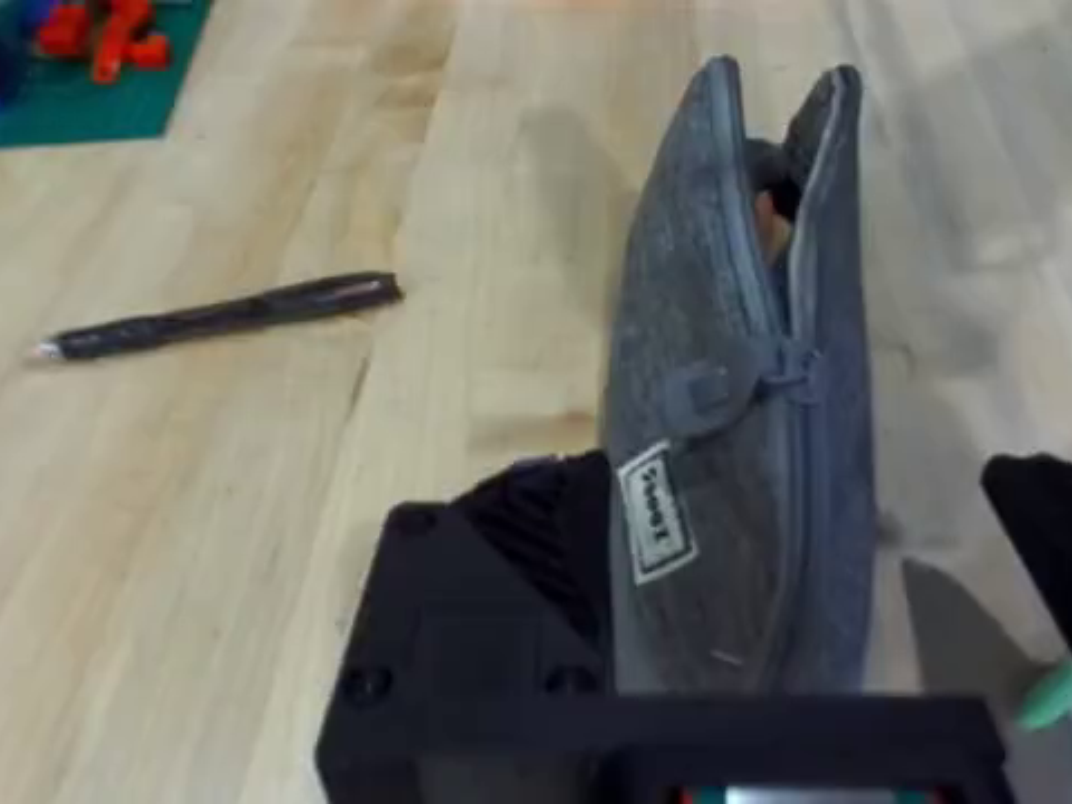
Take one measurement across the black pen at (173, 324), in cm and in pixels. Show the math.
Real span ≈ 13.5 cm
Edge pixels: (37, 349), (396, 285)
Span in the image = √((396 - 37)² + (349 - 285)²) = 365 px
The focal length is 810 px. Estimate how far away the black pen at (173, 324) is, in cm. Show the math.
Distance from the camera = focal length · real span / span in the image = 810 · 13.5 / 365 = 30.0 cm
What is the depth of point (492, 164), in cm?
38.7
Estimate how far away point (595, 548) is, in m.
0.139
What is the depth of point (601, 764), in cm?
9.2
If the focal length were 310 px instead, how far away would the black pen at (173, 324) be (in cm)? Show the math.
Distance from the camera = focal length · real span / span in the image = 310 · 13.5 / 365 = 11.5 cm
